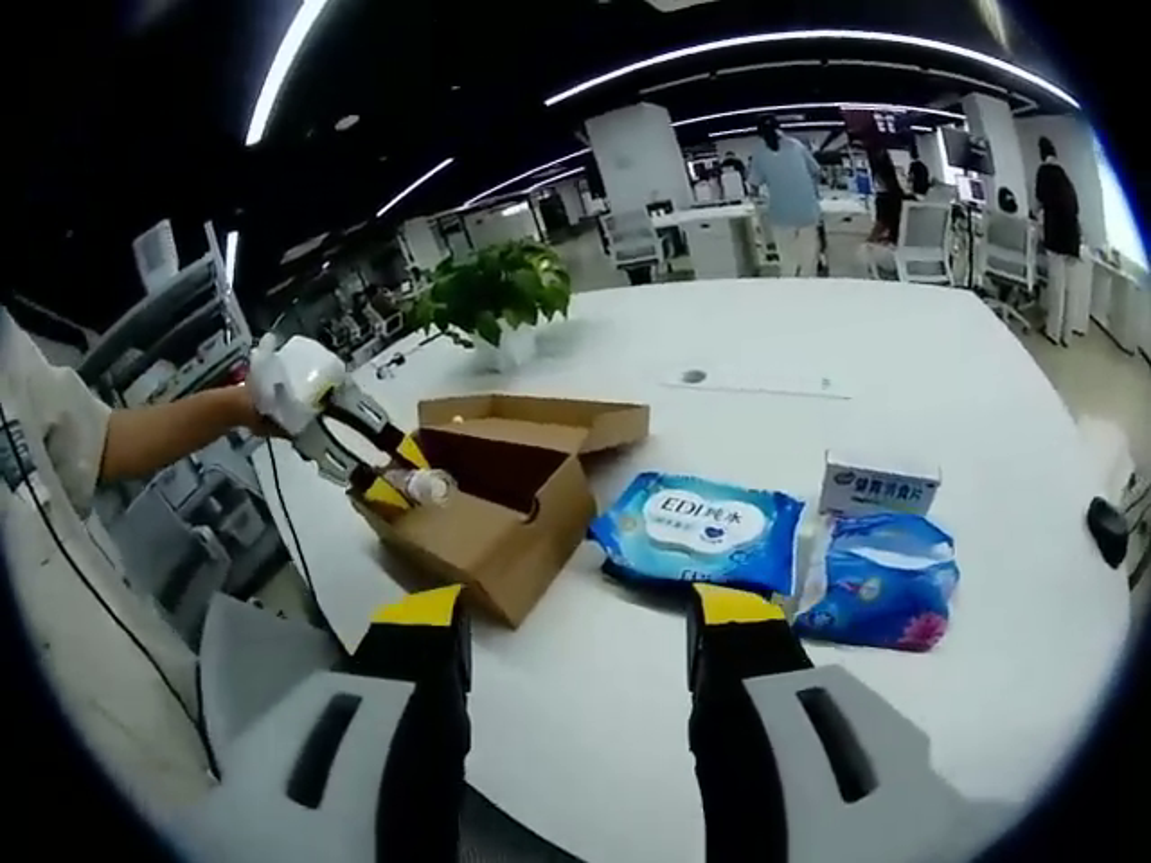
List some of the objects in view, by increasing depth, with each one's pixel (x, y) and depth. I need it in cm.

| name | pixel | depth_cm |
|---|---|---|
| small white box | [853, 486] | 26.8 |
| blue tissue pack | [662, 527] | 30.8 |
| brown cardboard box | [524, 502] | 45.3 |
| green potted plant | [493, 301] | 74.6 |
| office chair | [635, 247] | 312.0 |

